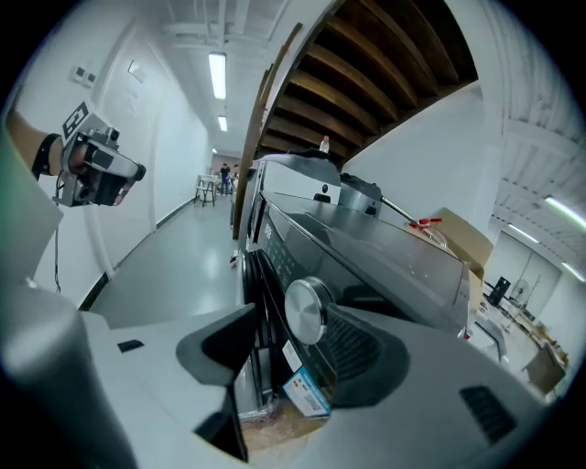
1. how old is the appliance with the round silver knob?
I can't tell the appliance's age from a photo.
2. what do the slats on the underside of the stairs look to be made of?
They look like wood.
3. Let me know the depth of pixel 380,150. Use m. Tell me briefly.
It's 1.29 metres away.
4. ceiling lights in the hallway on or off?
The hallway ceiling lights are on.
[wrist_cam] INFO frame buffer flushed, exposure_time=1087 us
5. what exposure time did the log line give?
The log gives an exposure time of 1087 us.
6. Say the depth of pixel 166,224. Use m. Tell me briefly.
1.74 metres from the camera.
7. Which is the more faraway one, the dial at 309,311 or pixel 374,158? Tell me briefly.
pixel 374,158
